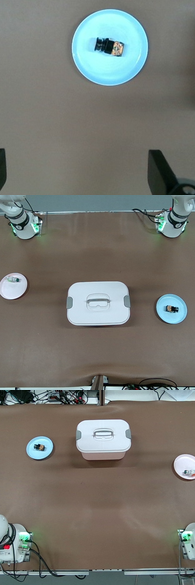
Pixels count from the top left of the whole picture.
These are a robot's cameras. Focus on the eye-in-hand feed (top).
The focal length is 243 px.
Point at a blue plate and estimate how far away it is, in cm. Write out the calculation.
Location: (130, 68)
Endpoints: (72, 47), (148, 47)
Size in pixels = 148 - 72 = 76 px
Actual size ≈ 18.7 cm
Distance from the camera = focal length × actual size / size in pixels = 243 × 18.7 / 76 = 59.8 cm
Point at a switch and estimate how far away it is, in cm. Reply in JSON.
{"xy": [109, 46], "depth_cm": 57.8}
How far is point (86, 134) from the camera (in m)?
0.642
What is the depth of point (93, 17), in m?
0.586
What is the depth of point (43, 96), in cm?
62.5
